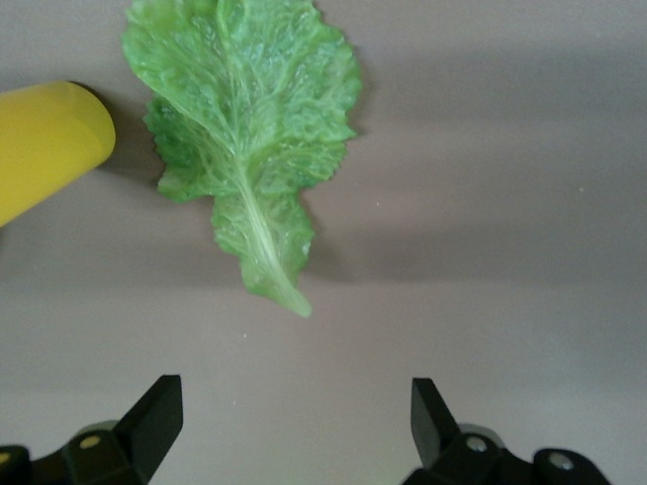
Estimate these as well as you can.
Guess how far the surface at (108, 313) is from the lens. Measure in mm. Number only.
297
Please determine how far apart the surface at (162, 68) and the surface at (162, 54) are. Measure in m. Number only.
0.006
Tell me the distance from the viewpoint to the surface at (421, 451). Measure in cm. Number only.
13.2
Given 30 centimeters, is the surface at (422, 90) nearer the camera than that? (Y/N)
Y
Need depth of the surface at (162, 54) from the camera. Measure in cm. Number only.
18.0
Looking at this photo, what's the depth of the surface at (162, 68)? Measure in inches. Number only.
7.1
